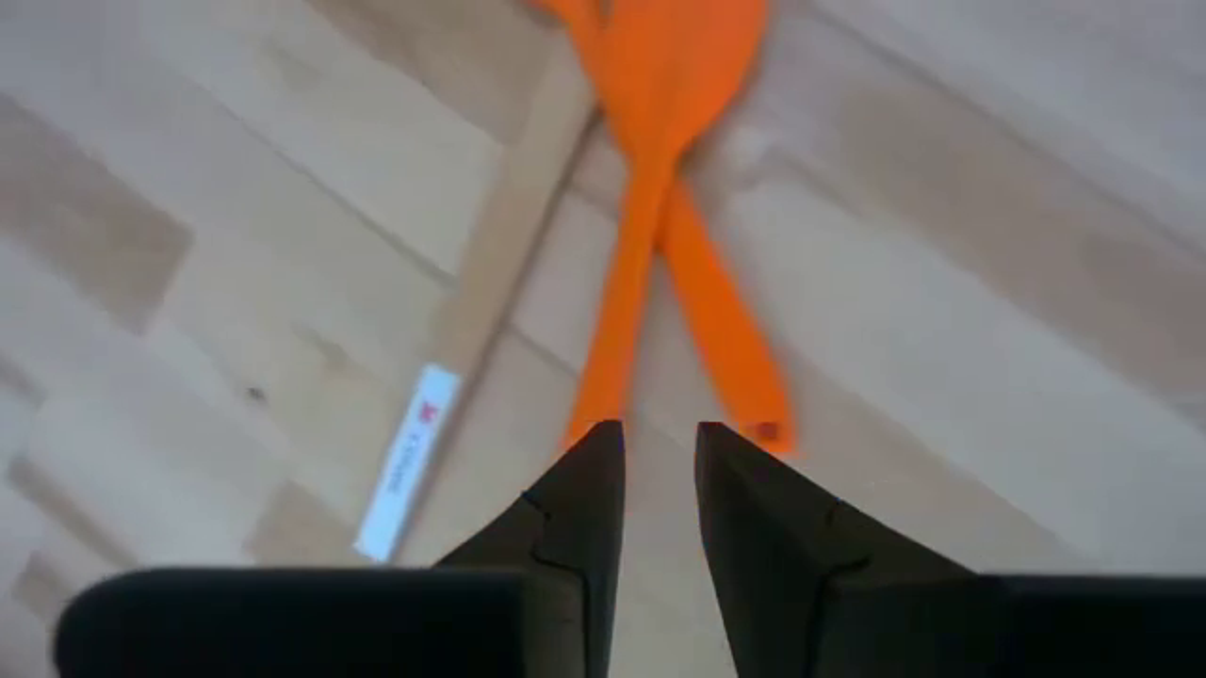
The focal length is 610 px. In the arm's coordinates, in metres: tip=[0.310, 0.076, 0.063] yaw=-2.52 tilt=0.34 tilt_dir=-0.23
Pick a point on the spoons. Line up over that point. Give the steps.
Spoons: pixel (651, 226)
Where the gripper would land: (699, 381)
Gap right in the image ≈ -0.015 m
Gap up in the image ≈ 0.045 m
Image right, in the arm's axes = (cos(yaw), sin(yaw)) = (cos(-2.52), sin(-2.52)) = (-0.813, -0.582)
Image up, in the arm's axes = (-sin(yaw), cos(yaw)) = (0.582, -0.813)
Move = gap right × image right + gap up × image up = -0.015 × (-0.813, -0.582) + 0.045 × (0.582, -0.813) = (0.038, -0.028) m
Goal = tip + move = (0.310, 0.076) + (0.038, -0.028) = (0.348, 0.048) m
Length of the move = √(0.038² + (-0.028)²) = 0.047 m
Lined up to begin with (within 0.02 m)? 0.047 ≥ 0.02, so no
